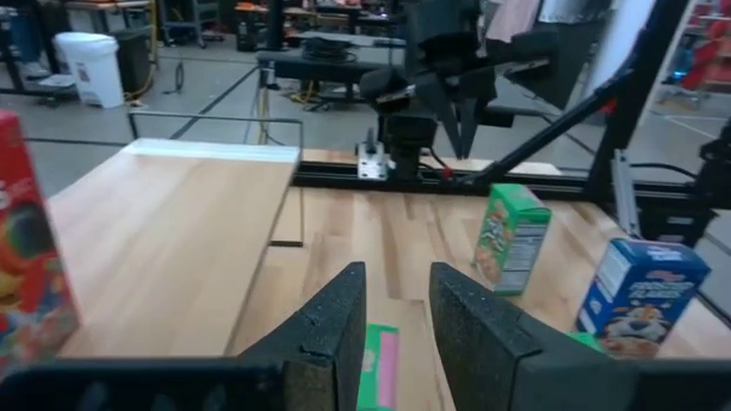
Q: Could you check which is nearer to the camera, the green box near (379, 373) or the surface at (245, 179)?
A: green box near (379, 373)
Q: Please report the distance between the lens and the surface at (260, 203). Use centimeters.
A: 34.5
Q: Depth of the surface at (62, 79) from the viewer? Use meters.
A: 3.549
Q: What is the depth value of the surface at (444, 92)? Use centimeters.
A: 37.3
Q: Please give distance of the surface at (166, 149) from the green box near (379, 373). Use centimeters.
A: 35.2
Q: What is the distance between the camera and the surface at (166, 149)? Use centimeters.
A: 43.4
